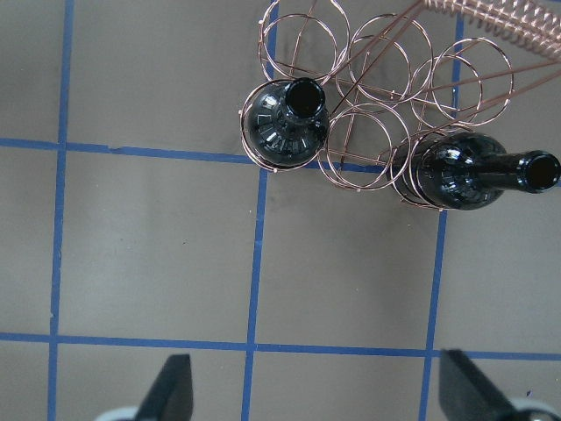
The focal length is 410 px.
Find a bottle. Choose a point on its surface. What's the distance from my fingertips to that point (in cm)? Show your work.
Where the fingertips would meet: pixel (313, 360), depth: about 16.0 cm
Bottle: pixel (462, 171), depth: about 34.8 cm
Forward = object depth - fingertip depth = 34.8 - 16.0 = 18.8 cm
Right of the fingertips: about 14.1 cm
Down from the fingertips: about -9.1 cm
Straight-line distance = sqrt(forward^2 + right^2 + down^2) = sqrt(18.8^2 + 14.1^2 + (-9.1)^2) = 25.2 cm
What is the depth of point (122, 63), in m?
0.49
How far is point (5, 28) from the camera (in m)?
0.47
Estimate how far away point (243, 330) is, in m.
0.52
